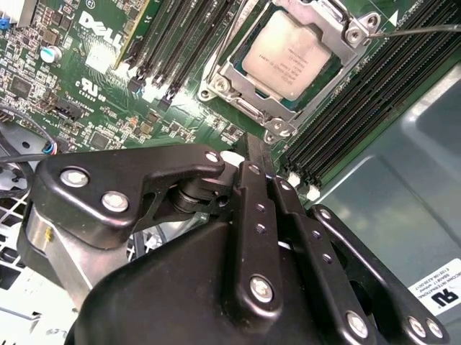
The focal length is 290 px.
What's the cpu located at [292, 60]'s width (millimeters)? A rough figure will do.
44 mm, roughly.

